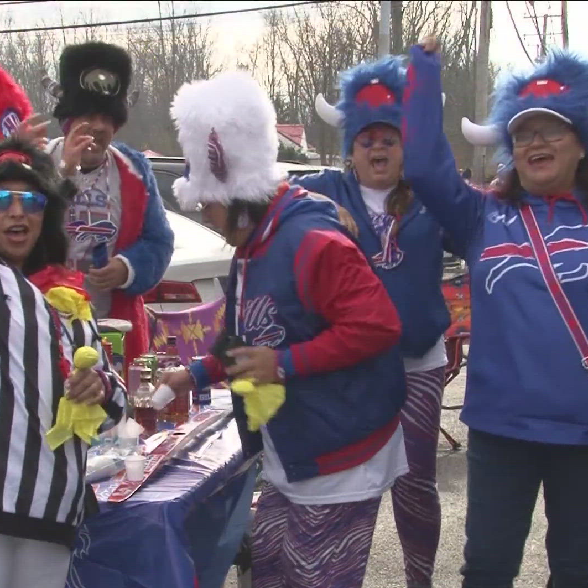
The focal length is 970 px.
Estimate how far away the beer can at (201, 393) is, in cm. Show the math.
Edges: (199, 356), (202, 409)
True size: about 20.5 cm
Apparent size = sqrt((202 - 199)^2 + (409 - 356)^2) = 53 px
Distance = focal length * true size / apparent size = 970 * 20.5 / 53 = 375.2 cm
